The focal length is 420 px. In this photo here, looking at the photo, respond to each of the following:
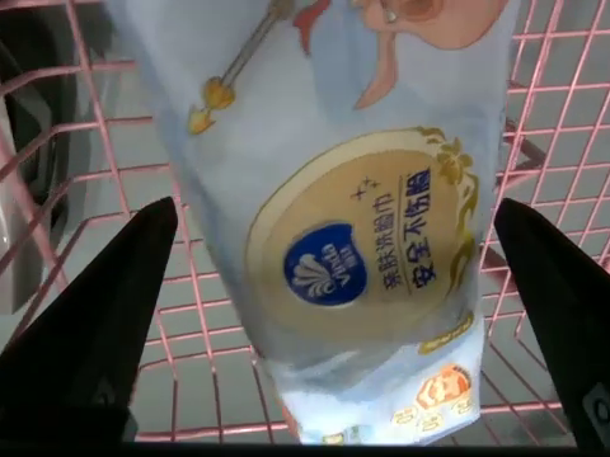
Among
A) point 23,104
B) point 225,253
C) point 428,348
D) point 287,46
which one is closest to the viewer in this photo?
point 287,46

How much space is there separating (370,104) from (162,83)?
36 millimetres

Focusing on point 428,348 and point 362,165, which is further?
point 428,348

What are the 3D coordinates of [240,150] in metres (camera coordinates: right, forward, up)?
(-0.012, 0.076, 0.014)

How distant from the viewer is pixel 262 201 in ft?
0.267

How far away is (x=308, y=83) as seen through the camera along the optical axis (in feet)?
0.235

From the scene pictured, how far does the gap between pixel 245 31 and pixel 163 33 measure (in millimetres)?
13

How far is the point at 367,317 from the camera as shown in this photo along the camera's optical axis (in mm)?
103

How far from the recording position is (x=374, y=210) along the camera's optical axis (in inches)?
3.42

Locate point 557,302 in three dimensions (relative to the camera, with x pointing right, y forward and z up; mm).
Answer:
(56, 94, -17)

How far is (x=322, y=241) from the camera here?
88mm

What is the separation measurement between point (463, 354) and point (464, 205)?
6.0cm

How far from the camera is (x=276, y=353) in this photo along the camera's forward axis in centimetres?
10.9

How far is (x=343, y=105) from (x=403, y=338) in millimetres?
66

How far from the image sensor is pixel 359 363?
11.4cm

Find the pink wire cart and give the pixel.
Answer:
(608, 151)

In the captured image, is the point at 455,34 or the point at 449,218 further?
the point at 449,218

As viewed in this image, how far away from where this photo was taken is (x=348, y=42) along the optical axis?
7.0 cm
